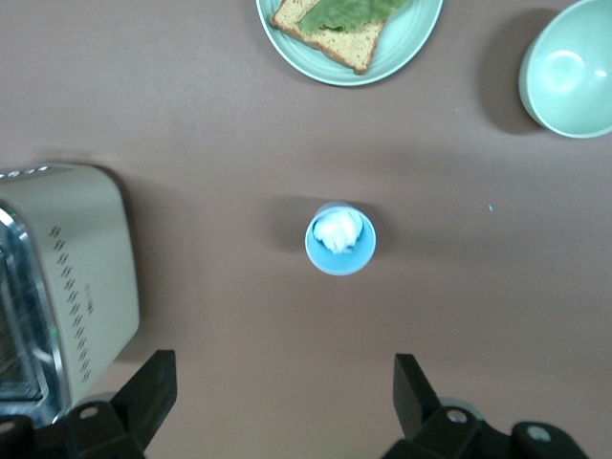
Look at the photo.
Query: Suppose another picture is butted against this photo's left edge. Is the toaster located at [69, 292] nearer that shared border than the opposite edge?
Result: yes
Query: Does the right side of the frame lie nearer to the toaster located at [69, 292] than the left side does?
Result: no
Query: Is the green plate located at [408, 28] neither right of the centre nor in the exact middle of the photo?
Result: no
Query: Which side edge, right or left, could the green plate located at [408, 28] reach only after the longer sideways trip?
Result: left
